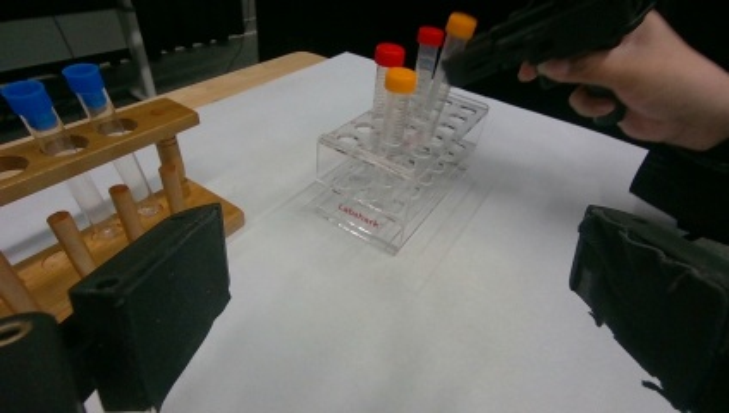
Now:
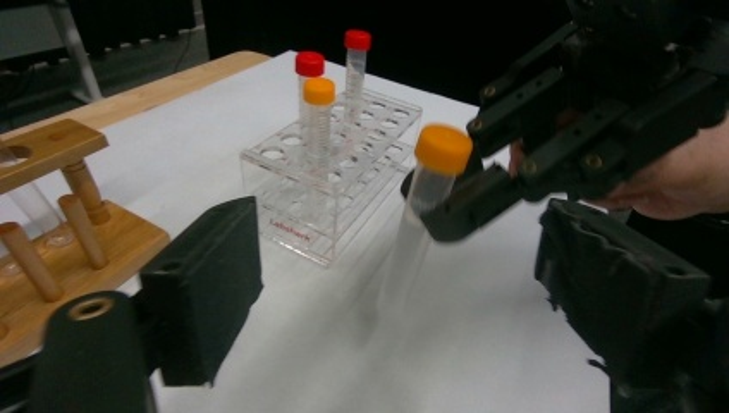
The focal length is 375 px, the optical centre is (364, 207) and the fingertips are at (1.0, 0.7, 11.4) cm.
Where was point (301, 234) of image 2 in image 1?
[370, 220]
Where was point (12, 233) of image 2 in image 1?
[122, 194]
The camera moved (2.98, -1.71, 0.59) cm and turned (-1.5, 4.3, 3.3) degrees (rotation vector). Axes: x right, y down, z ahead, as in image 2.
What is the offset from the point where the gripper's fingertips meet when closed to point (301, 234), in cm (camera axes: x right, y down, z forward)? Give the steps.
In image 1: (370, 220)
Lens distortion: small
With the camera's turn undone = (370, 220) rotated by (1.5, -4.3, -3.3) degrees = (342, 211)
Shift in x = 342 - 301 = 41 px
Pixels from centre = 342 - 364 = -22 px
Depth = (focal length * move right - pixels from centre * move ahead) / shift = (375 * 2.98 - (-22) * 0.59) / 41 = (1117.5 - (-12.98)) / 41 = 1130.48 / 41 = 27.6 cm
Right of the camera = (x - centre x) * depth / focal length = (301 - 364) * 27.6 / 375 = -4.6 cm
Down from the camera = (y - centre y) * depth / focal length = (234 - 207) * 27.6 / 375 = 2.0 cm
From the fingertips = (right, down, depth) - fingertips = (-4.6, 2.0, 27.6) - (1.0, 0.7, 11.4) = (-5.6, 1.3, 16.2) cm
Would the fingertips close on that exact spot? no
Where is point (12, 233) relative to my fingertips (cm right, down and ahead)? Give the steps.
In image 1: (122, 194)
Lens distortion: small
With the camera's turn undone = (122, 194) rotated by (1.5, -4.3, -3.3) degrees = (79, 199)
Shift in x = 79 - 12 = 67 px
Pixels from centre = 79 - 364 = -285 px
Depth = (focal length * move right - pixels from centre * move ahead) / shift = (375 * 2.98 - (-285) * 0.59) / 67 = (1117.5 - (-168.15)) / 67 = 1285.65 / 67 = 19.2 cm
Right of the camera ≈ -18.2 cm
Down from the camera ≈ 1.4 cm
From the fingertips = (right, down, depth) - fingertips = (-18.2, 1.4, 19.2) - (1.0, 0.7, 11.4) = (-19.2, 0.7, 7.8) cm
Would the fingertips close on that exact spot? no
